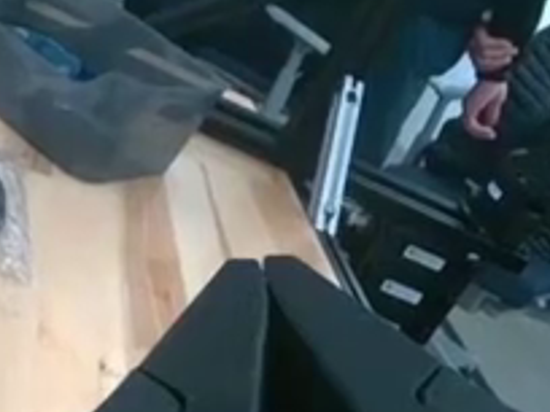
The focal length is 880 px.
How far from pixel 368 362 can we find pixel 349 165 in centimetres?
73.7

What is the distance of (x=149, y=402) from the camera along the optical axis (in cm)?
6.9

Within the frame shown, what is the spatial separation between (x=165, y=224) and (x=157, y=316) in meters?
0.120

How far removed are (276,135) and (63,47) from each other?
228 millimetres

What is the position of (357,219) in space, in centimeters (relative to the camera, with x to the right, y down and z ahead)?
(7.9, 1.2, 88.8)

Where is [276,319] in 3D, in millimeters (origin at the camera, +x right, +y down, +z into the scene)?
(0, 11, 90)

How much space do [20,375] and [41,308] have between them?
5.8cm

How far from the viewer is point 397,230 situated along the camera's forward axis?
0.900 metres

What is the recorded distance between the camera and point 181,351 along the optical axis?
3.12 inches

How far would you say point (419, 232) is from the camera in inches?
35.68

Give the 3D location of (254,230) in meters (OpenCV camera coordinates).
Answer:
(-0.017, 0.018, 0.685)

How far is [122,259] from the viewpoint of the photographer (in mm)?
529

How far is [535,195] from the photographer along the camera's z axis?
926mm

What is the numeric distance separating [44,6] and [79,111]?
187 millimetres

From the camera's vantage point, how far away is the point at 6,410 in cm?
36.7

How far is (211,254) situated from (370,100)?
30.9cm

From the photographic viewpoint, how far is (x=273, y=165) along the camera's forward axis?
2.776 ft

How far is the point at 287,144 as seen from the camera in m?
0.839
